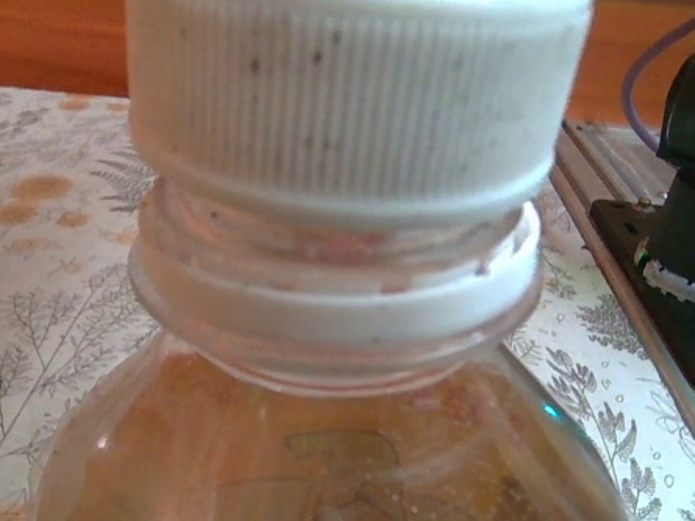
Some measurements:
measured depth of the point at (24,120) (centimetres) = 51.6
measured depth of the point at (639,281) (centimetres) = 36.8
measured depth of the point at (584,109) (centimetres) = 64.4
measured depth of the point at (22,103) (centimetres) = 55.3
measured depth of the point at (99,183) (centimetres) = 42.8
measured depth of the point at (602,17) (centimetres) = 59.6
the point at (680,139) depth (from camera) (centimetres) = 31.3
